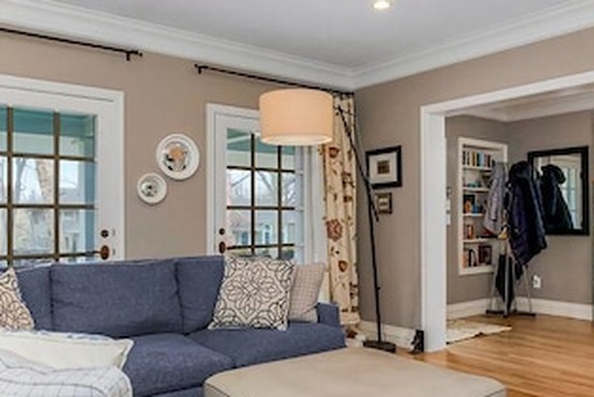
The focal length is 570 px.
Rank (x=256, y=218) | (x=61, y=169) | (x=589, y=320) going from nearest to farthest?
(x=61, y=169), (x=256, y=218), (x=589, y=320)

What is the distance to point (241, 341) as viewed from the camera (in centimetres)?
315

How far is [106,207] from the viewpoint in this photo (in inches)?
156

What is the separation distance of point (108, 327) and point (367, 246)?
2.68 m

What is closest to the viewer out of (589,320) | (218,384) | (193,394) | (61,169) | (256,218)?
(218,384)

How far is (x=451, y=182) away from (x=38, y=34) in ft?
13.8

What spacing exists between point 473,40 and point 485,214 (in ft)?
8.64

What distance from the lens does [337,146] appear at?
16.9 feet

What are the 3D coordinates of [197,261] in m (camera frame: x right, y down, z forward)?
(-0.63, 0.41, 3.63)

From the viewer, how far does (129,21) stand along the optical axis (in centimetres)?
401

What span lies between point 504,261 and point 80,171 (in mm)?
4560

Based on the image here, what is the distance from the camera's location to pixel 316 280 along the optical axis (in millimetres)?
3582

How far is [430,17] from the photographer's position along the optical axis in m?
3.90

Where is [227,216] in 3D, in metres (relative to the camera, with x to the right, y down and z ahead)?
(-0.55, 0.15, 4.60)

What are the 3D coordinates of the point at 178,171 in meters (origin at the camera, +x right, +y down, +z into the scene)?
(-0.87, -0.19, 4.27)

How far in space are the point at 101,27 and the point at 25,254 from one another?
159cm

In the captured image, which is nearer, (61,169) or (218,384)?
(218,384)

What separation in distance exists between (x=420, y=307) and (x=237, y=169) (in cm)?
190

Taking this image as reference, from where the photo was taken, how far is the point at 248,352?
3.03 meters

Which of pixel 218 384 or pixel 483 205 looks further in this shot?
pixel 483 205

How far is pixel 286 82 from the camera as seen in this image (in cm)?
491

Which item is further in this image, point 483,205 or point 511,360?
point 483,205

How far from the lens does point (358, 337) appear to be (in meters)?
4.92
